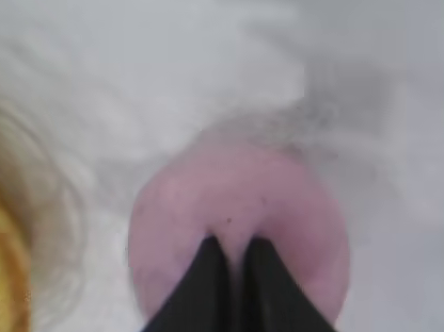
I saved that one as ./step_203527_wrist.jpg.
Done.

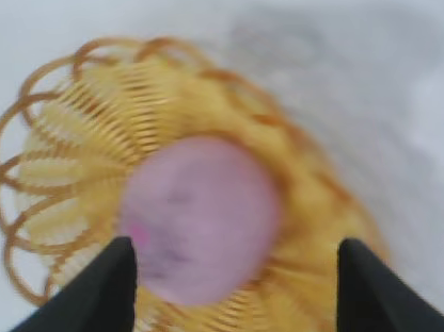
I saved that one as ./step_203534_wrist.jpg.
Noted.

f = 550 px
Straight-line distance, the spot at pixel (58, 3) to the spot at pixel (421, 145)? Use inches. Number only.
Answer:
6.9
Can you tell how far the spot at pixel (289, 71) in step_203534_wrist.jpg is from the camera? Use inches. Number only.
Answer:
9.3
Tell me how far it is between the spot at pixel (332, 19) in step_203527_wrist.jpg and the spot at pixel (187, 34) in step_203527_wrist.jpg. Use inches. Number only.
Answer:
2.3
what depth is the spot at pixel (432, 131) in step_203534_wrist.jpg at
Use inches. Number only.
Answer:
9.0
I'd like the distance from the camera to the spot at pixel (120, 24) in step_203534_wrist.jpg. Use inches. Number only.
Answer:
9.8
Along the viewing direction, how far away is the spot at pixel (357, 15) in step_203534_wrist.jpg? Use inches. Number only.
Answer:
9.1
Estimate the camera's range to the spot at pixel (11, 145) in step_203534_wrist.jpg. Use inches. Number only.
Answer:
10.7
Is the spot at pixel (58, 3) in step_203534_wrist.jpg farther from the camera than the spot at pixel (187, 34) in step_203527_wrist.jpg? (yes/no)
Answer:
Yes.
